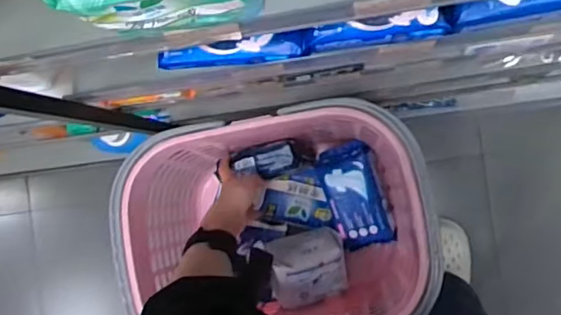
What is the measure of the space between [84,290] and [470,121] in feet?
4.29

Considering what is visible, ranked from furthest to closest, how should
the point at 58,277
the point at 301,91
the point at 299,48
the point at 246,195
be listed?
the point at 58,277 > the point at 301,91 > the point at 246,195 > the point at 299,48

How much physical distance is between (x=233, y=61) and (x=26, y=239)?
1.30m

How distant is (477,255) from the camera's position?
1381 mm

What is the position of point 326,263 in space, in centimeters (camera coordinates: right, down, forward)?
(6.8, 15.8, 84.4)

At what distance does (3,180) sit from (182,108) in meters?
0.80

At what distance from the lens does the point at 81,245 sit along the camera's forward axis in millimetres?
1723

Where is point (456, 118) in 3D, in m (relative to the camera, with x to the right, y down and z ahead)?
(0.431, -0.096, 1.386)

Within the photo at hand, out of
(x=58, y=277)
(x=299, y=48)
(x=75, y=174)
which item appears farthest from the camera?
(x=58, y=277)

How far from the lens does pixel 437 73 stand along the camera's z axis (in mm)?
851

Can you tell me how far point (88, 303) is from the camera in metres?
1.86

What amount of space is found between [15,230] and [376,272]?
110.4 centimetres

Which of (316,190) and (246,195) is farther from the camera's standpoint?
(316,190)

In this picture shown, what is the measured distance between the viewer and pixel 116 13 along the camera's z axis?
35.4 centimetres

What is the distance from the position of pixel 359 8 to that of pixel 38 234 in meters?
1.46

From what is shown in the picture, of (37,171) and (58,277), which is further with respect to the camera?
(58,277)

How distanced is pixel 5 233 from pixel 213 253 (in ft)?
3.96

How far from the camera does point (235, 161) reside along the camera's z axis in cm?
84.7

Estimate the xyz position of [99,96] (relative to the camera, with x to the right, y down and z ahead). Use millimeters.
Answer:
(-201, -68, 625)

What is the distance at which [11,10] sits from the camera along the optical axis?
1.417ft

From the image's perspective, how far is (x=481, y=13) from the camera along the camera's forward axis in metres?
0.51

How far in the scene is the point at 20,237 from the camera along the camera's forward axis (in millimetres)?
1606

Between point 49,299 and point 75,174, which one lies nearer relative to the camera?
point 75,174
